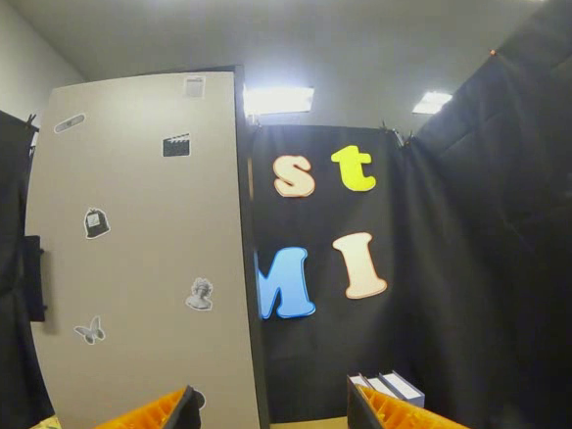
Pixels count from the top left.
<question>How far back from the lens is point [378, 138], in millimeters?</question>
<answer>1531 mm</answer>
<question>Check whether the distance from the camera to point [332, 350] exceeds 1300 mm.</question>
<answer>no</answer>
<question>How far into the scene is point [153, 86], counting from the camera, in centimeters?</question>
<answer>47.9 cm</answer>
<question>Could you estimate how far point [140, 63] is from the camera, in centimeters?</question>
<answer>223.3 cm</answer>
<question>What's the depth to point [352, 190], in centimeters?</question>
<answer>135.6 cm</answer>
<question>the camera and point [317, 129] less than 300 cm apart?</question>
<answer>yes</answer>
